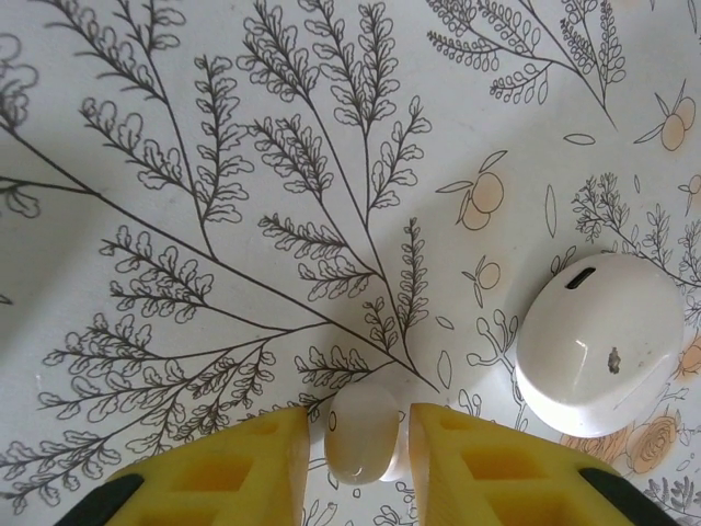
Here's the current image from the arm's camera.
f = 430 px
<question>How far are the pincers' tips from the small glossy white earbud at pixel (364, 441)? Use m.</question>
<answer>Looks like 0.005 metres.</answer>
